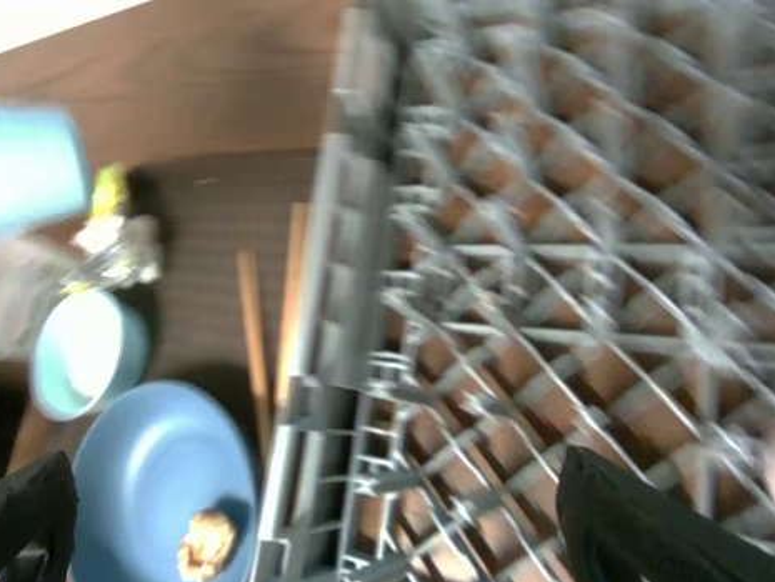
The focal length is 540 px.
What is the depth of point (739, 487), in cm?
27.7
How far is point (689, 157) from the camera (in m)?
0.325
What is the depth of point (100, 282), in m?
0.503
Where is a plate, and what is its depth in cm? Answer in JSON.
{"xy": [162, 461], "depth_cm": 47.2}
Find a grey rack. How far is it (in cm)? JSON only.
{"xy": [580, 274], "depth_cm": 33.7}
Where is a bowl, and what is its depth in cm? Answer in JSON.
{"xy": [90, 349], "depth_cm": 54.5}
